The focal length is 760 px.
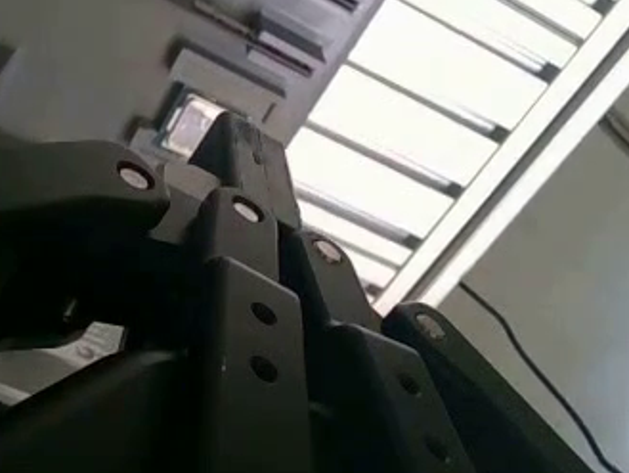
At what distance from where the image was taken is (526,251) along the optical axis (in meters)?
1.42

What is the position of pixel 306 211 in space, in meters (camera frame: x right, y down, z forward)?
(-0.005, -0.014, 0.424)

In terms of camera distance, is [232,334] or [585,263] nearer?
[232,334]

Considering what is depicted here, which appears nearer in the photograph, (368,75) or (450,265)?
(368,75)

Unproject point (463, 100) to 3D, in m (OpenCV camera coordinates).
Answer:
(0.075, -0.070, 0.395)

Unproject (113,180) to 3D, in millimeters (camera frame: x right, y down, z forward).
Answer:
(-28, -8, 104)

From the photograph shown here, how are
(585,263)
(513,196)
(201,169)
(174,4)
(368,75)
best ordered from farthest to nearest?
(585,263), (513,196), (368,75), (174,4), (201,169)

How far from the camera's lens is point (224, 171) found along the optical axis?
0.14 metres

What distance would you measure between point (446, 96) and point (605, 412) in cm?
149.4

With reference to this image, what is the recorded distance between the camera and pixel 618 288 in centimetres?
150.4

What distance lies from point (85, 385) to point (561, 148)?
376 mm

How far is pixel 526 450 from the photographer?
0.333 ft

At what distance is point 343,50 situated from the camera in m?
0.36

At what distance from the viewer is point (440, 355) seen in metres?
0.11

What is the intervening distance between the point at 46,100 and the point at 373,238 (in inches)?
7.72

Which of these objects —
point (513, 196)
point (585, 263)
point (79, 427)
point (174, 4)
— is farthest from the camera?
point (585, 263)

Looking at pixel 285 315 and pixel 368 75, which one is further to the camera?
pixel 368 75

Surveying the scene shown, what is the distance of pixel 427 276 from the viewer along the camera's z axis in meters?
0.46

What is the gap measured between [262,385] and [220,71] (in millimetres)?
288

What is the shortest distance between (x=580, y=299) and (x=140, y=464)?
1.53 meters

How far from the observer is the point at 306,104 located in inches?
14.84

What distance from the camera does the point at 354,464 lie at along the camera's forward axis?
0.09 metres
